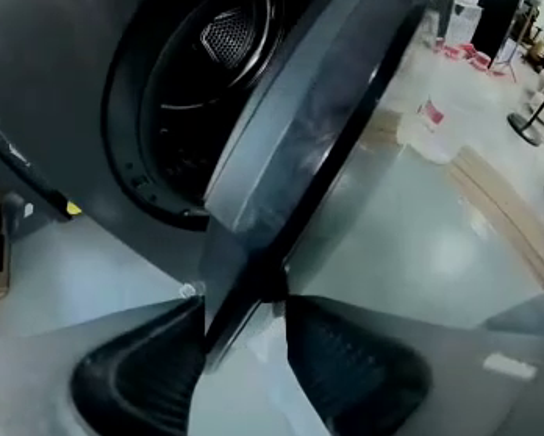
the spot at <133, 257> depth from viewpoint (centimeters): 70.3
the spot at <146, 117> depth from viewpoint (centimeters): 20.2
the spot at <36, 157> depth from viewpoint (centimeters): 15.5
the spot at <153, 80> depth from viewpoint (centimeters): 17.4
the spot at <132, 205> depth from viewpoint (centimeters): 27.2
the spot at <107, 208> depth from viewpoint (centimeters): 25.6
